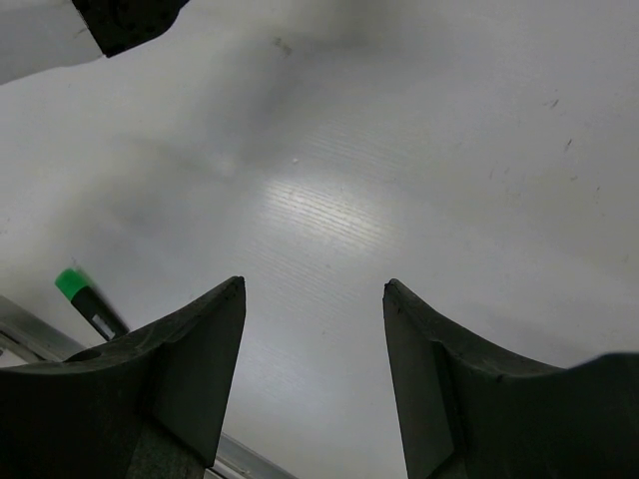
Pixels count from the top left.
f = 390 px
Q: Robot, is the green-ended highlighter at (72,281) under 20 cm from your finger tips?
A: No
